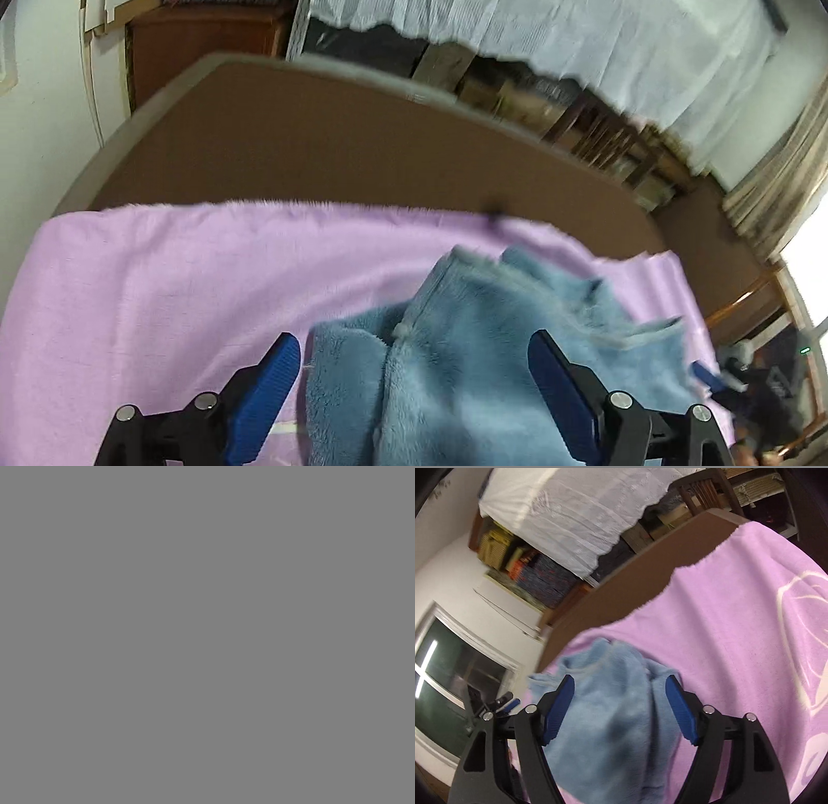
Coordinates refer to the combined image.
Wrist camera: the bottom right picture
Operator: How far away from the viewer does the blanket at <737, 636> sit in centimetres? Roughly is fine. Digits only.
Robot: 13
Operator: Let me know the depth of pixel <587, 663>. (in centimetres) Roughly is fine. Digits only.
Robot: 28
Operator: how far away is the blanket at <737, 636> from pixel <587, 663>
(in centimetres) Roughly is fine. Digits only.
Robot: 24
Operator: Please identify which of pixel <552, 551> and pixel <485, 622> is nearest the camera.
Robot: pixel <552, 551>
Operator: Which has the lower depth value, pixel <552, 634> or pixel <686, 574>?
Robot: pixel <686, 574>
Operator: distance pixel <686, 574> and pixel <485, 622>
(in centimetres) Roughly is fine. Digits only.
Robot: 155
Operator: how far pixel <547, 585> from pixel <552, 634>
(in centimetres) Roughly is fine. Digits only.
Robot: 83
